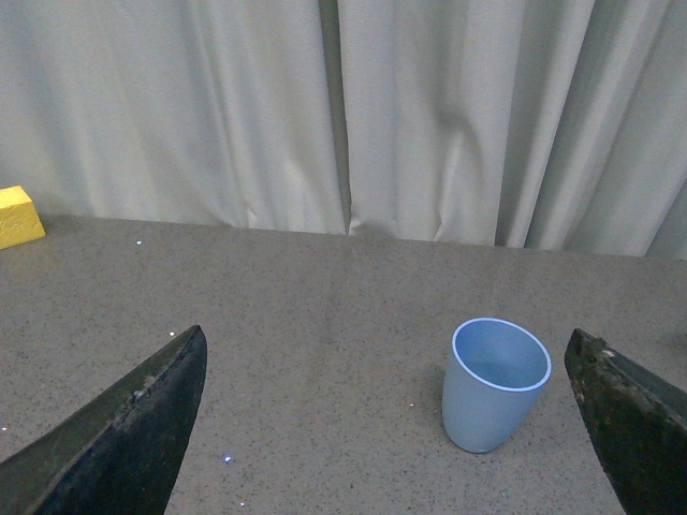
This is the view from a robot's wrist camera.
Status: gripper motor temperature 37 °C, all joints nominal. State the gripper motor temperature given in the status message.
The gripper motor temperature is 37 °C.
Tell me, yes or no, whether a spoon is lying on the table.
No, there is no spoon on the table.
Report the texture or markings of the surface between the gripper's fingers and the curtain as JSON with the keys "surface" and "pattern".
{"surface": "grey-brown tabletop", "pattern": "fine speckles"}
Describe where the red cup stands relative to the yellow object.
The cup is actually light blue, and it stands to the right of the yellow object and nearer the camera.
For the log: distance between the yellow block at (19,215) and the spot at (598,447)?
The straight-line distance between the yellow block at (19,215) and the spot at (598,447) is 727 millimeters.
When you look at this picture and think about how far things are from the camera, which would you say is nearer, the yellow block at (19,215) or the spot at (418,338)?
In the depth comparison of the yellow block at (19,215) and the spot at (418,338), the closer one is the spot at (418,338).
